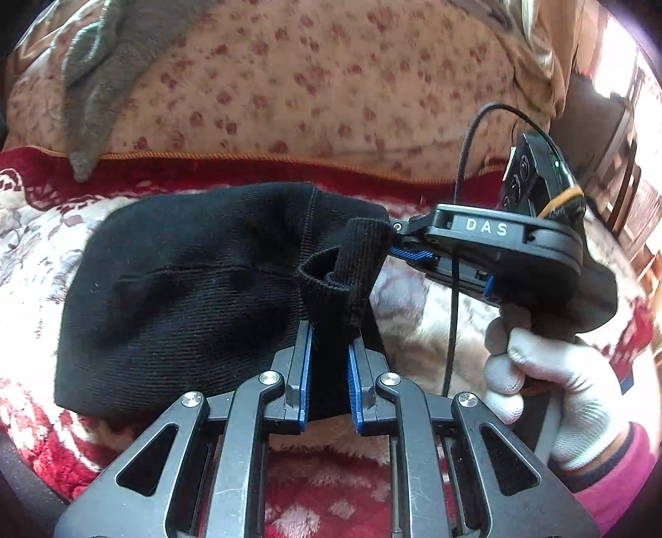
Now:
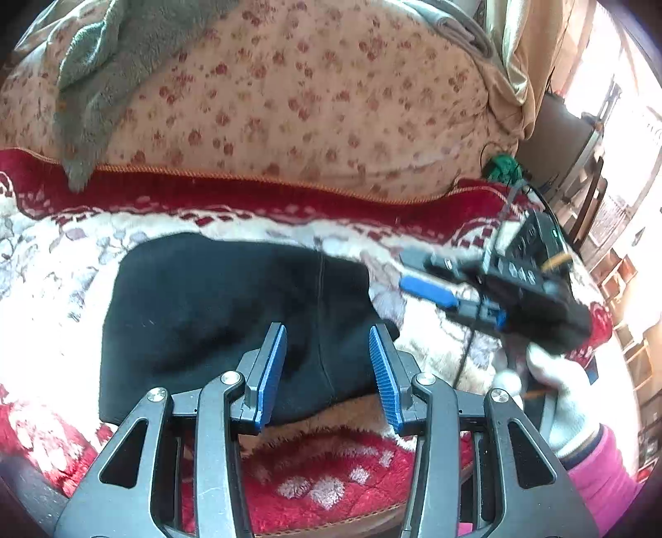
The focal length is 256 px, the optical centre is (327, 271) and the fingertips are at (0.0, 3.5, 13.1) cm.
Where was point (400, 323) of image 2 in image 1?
[418, 315]
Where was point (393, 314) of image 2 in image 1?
[409, 303]
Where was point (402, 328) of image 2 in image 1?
[422, 321]
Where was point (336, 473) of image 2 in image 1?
[312, 504]
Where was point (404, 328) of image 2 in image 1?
[424, 322]
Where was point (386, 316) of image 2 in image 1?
[399, 305]
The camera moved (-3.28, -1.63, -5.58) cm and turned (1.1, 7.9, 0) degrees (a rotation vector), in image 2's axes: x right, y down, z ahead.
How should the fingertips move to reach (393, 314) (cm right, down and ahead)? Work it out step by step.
Match in image 1: (409, 303)
Lens distortion: small
Without the rotation = (409, 303) rotated by (-1.1, -7.9, 0) degrees = (372, 307)
Disparity in x = 372 − 393 = -21 px
Pixels from centre = 372 − 327 = 45 px
Depth = (focal length × move right − pixels from centre × move ahead) / disparity = (256 × (-3.28) − 45 × (-5.58)) / (-21) = (-839.68 − (-251.1)) / (-21) = -588.58 / (-21) = 28.0 cm
Right of the camera ≈ 7.4 cm
Down from the camera ≈ 4.9 cm
Offset = (right, down, depth) − fingertips = (7.4, 4.9, 28.0) − (0.0, 3.5, 13.1) = (7.4, 1.4, 14.9) cm
Is that point where the fingertips would close? no
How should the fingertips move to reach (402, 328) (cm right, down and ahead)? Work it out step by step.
Match in image 1: (422, 321)
Lens distortion: small
Without the rotation = (422, 321) rotated by (-1.1, -7.9, 0) degrees = (384, 324)
Disparity in x = 384 − 402 = -18 px
Pixels from centre = 384 − 327 = 57 px
Depth = (focal length × move right − pixels from centre × move ahead) / disparity = (256 × (-3.28) − 57 × (-5.58)) / (-18) = (-839.68 − (-318.06)) / (-18) = -521.62 / (-18) = 29.0 cm
Right of the camera ≈ 8.9 cm
Down from the camera ≈ 6.8 cm
Offset = (right, down, depth) − fingertips = (8.9, 6.8, 29.0) − (0.0, 3.5, 13.1) = (8.9, 3.3, 15.9) cm
Is that point where the fingertips would close? no
